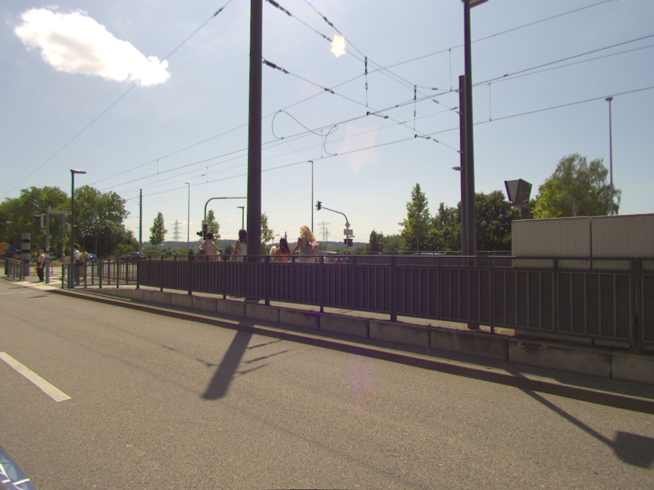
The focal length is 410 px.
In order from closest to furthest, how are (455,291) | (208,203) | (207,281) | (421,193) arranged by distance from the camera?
(455,291)
(207,281)
(208,203)
(421,193)

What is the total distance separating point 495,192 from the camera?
6296cm

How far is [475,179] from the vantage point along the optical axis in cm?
552

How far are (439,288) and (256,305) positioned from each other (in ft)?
12.7

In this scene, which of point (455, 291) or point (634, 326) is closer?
point (634, 326)

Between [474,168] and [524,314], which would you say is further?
[474,168]

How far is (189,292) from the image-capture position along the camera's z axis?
9.63 m

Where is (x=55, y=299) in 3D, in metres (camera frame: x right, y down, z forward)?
(-9.23, 1.80, 13.54)

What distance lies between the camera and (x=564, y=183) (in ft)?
180

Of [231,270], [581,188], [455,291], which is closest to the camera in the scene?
[455,291]

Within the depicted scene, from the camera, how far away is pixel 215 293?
910 cm

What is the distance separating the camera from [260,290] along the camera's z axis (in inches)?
315

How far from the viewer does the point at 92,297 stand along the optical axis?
12.8 metres

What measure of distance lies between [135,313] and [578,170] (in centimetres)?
6127

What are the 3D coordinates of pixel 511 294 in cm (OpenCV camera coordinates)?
(222, 58, 500)

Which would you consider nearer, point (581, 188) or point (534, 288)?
point (534, 288)

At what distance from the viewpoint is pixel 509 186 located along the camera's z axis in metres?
15.5

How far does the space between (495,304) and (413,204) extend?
37.0 meters

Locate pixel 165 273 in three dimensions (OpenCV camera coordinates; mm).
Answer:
(-4250, 727, 10542)

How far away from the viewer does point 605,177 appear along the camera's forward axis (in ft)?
180

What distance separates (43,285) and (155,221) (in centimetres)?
5157

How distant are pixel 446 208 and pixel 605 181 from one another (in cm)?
2190

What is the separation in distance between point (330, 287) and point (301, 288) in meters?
0.59
